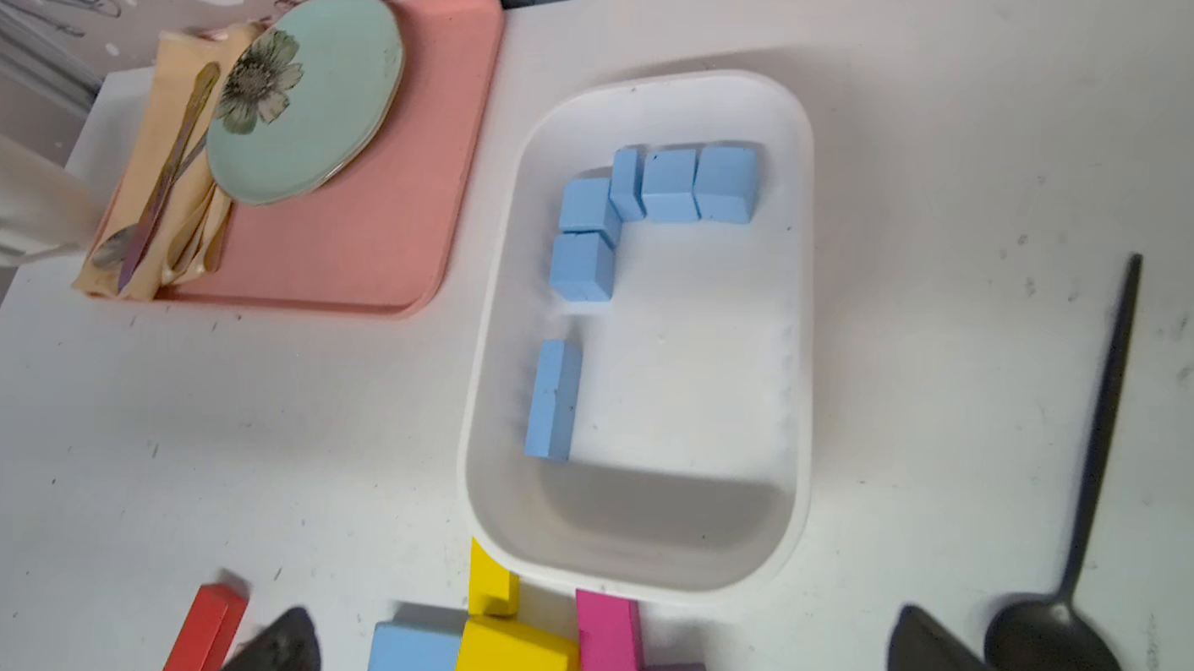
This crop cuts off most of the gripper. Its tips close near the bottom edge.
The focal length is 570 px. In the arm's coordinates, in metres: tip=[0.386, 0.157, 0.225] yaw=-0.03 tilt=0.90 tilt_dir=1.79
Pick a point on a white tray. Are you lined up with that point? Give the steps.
White tray: at (667, 513)
Where the gripper would land if lowered straight down: (714, 599)
Error right in the picture: about -0.030 m
Error up in the picture: about 0.035 m
Picture right, in the arm's axes = (cos(yaw), sin(yaw)) = (cos(-0.03), sin(-0.03)) = (1.000, -0.030)
Picture up, in the arm's axes = (-sin(yaw), cos(yaw)) = (0.030, 1.000)
Move = error right * picture right + error up * picture up = -0.030 * (1.000, -0.030) + 0.035 * (0.030, 1.000) = (-0.029, 0.036) m
New position = tip + move = (0.386, 0.157) + (-0.029, 0.036) = (0.357, 0.193) m
Distance to move = sqrt((-0.029)^2 + 0.036^2) = 0.046 m
Lined up (within 0.02 m)? 0.046 >= 0.02, so no
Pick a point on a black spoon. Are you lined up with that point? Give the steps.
Black spoon: at (1050, 653)
Where the gripper would land if lowered straight down: (714, 599)
Error right in the picture: about 0.127 m
Error up in the picture: about -0.017 m
Picture right, in the arm's axes = (cos(yaw), sin(yaw)) = (cos(-0.03), sin(-0.03)) = (1.000, -0.030)
Picture up, in the arm's axes = (-sin(yaw), cos(yaw)) = (0.030, 1.000)
Move = error right * picture right + error up * picture up = 0.127 * (1.000, -0.030) + (-0.017) * (0.030, 1.000) = (0.126, -0.021) m
New position = tip + move = (0.386, 0.157) + (0.126, -0.021) = (0.512, 0.136) m
Distance to move = sqrt(0.126^2 + (-0.021)^2) = 0.128 m
Lined up (within 0.02 m)? 0.128 >= 0.02, so no
